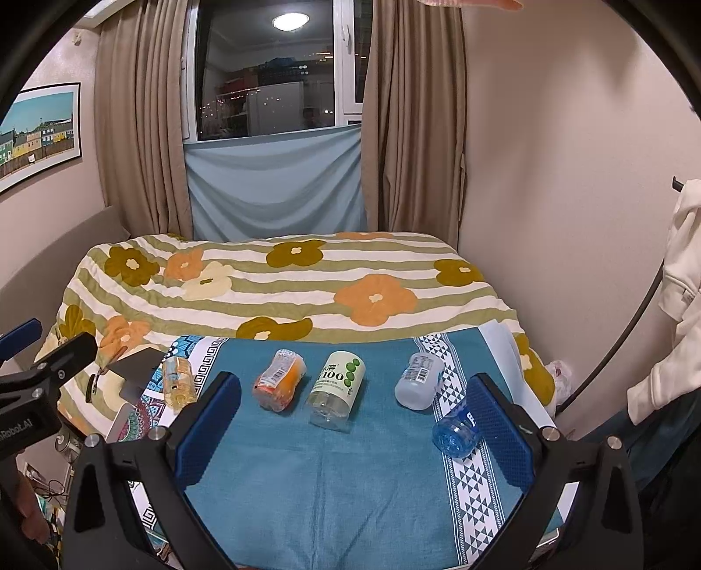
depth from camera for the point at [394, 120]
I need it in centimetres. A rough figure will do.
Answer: It's roughly 117 centimetres from the lens.
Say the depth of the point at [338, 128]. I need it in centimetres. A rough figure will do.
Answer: Somewhere near 130 centimetres.
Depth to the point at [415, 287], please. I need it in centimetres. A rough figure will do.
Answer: About 98 centimetres from the camera.
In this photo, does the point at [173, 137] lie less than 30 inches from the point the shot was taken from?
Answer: No
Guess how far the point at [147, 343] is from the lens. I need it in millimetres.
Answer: Depth: 742 millimetres.
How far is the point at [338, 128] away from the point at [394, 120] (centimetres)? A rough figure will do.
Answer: The distance is about 33 centimetres.
